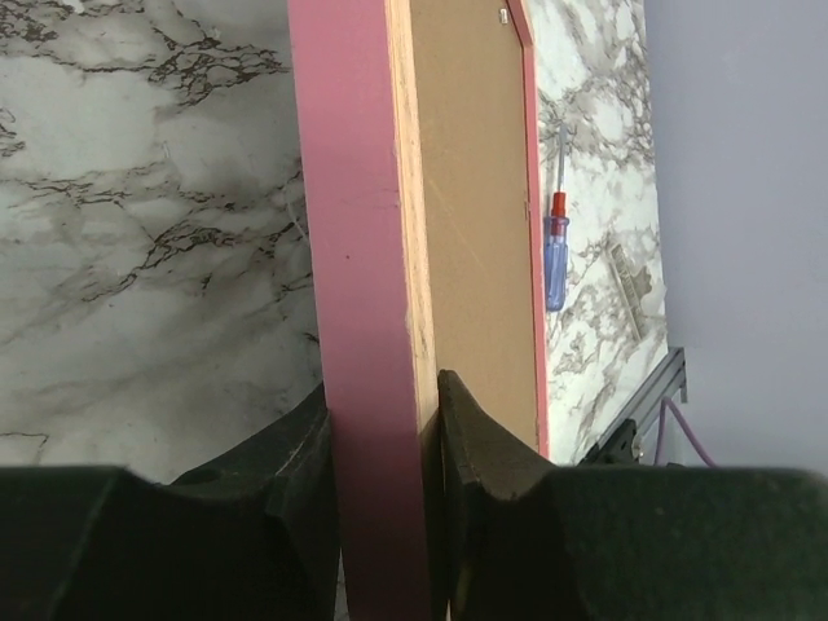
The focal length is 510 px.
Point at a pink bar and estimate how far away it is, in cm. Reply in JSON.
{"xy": [340, 38], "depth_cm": 9.6}
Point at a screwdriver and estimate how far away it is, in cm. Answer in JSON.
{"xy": [556, 220], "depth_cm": 44.0}
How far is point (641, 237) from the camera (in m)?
0.634
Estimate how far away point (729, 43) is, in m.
0.588
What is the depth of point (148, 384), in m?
0.207
